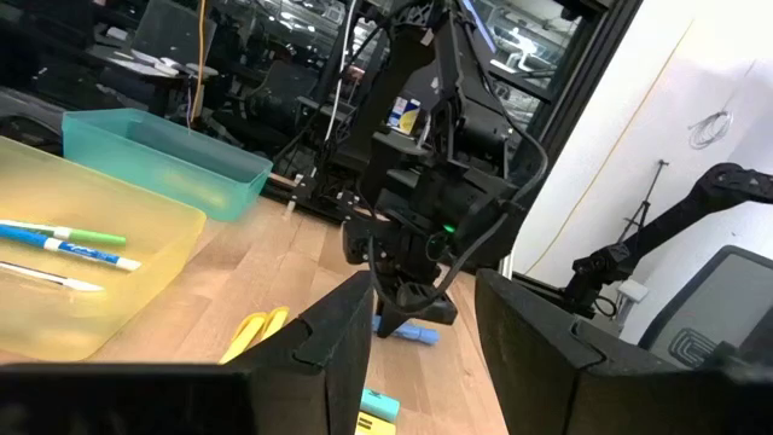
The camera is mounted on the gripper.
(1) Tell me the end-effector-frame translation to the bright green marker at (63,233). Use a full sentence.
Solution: It's 331 mm to the left, 85 mm down and 254 mm forward in the gripper's frame.
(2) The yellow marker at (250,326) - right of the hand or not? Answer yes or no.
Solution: no
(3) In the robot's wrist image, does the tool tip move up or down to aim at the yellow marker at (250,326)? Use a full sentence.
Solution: In the camera picture, the jaws need to travel toward the yellow marker at (250,326) by going down.
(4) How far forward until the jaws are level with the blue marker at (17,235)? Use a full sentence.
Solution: In the pointing direction, the distance still to close between the jaws and the blue marker at (17,235) is 225 mm.
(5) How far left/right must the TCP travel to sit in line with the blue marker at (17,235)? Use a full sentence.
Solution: Measured sideways from the fingers, the position of the blue marker at (17,235) is 346 mm to the left.
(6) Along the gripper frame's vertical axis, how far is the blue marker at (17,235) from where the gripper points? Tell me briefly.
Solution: It's 75 mm down.
